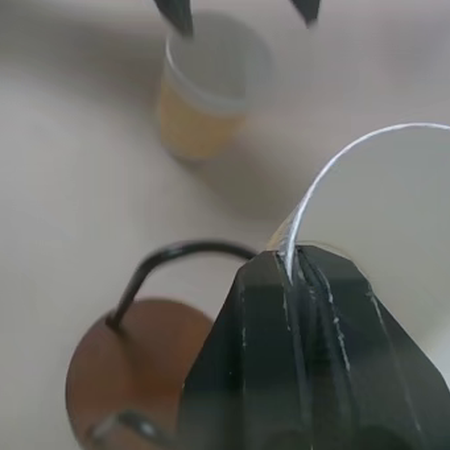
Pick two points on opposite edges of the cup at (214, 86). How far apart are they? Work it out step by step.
True size: about 10.0 cm
Edges: (204, 159), (225, 15)
Size in pixels = sqrt((225 - 204)^2 + (159 - 15)^2) = 146 px
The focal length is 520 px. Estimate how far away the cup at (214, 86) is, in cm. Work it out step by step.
Depth = focal length * true size / size in pixels = 520 * 10.0 / 146 = 35.6 cm
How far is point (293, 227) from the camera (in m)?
0.098
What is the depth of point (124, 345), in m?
0.305
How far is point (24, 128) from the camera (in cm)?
35.2
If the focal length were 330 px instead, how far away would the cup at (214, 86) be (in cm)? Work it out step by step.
Depth = focal length * true size / size in pixels = 330 * 10.0 / 146 = 22.6 cm
